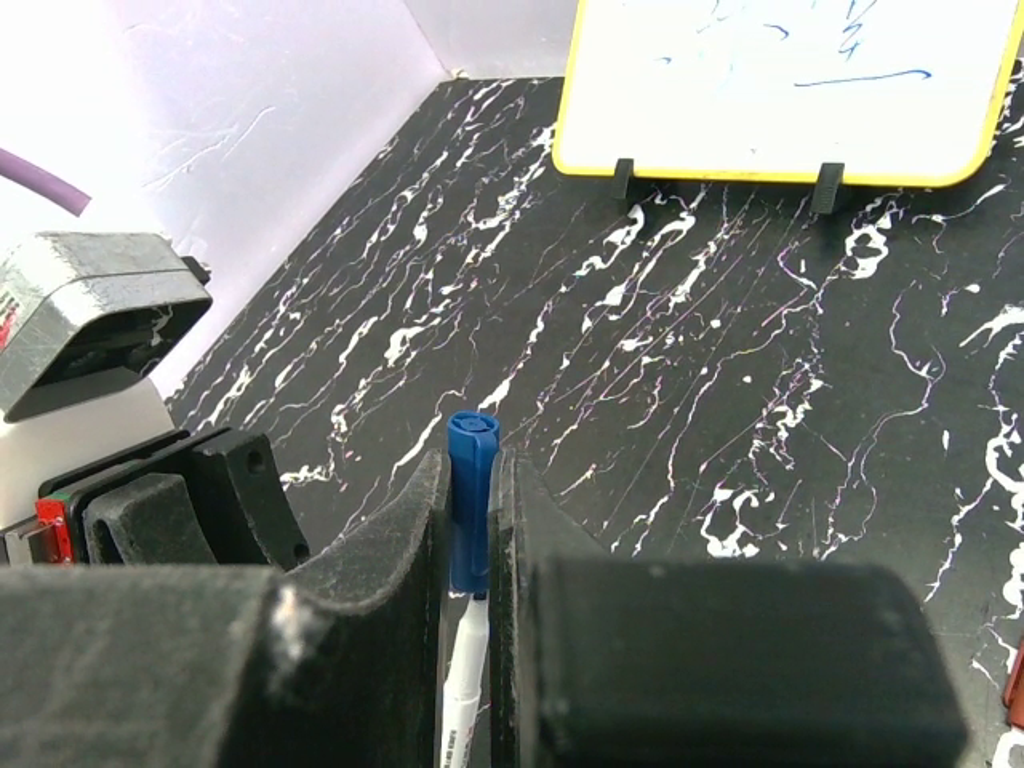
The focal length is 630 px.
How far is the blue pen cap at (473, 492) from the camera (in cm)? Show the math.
Real size ≈ 4.3 cm
Endpoints: (473, 412), (473, 592)
Apparent size = 592 - 412 = 180 px
Depth = focal length * real size / apparent size = 630 * 4.3 / 180 = 15.1 cm
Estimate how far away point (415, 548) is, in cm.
8.5
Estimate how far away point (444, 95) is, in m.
0.761
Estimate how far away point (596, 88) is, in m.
0.493
